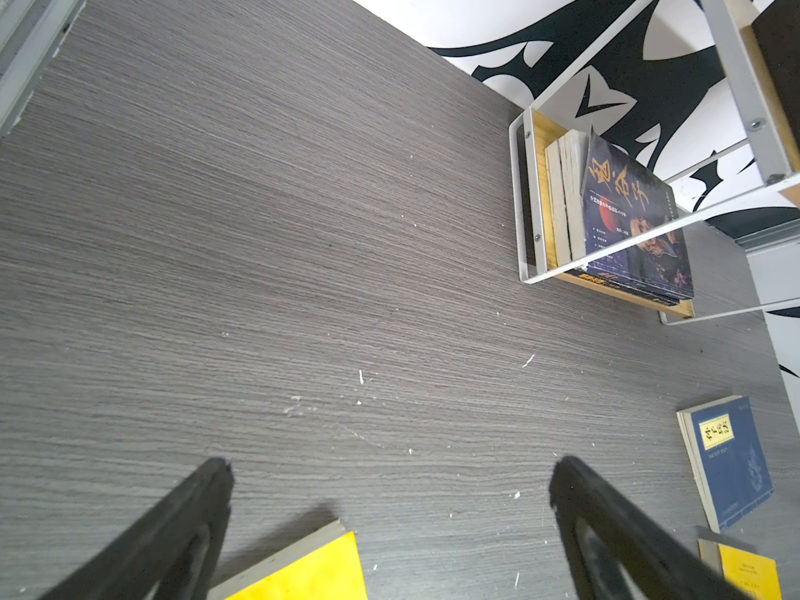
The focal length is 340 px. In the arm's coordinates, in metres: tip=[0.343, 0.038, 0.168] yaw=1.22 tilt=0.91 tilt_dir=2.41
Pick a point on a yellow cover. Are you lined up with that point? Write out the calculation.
Yellow cover: pixel (325, 576)
Where the gripper would land if it went straight down: (286, 448)
Error right in the picture ≈ 0.026 m
Error up in the picture ≈ -0.064 m
Picture right, in the arm's axes = (cos(yaw), sin(yaw)) = (cos(1.22), sin(1.22)) = (0.344, 0.939)
Picture up, in the arm's axes = (-sin(yaw), cos(yaw)) = (-0.939, 0.344)
Move = error right × picture right + error up × picture up = 0.026 × (0.344, 0.939) + (-0.064) × (-0.939, 0.344) = (0.069, 0.002) m
New position = tip + move = (0.343, 0.038) + (0.069, 0.002) = (0.412, 0.040) m
Distance to move = √(0.069² + 0.002²) = 0.069 m
Lined up (within 0.02 m)? 0.069 ≥ 0.02, so no
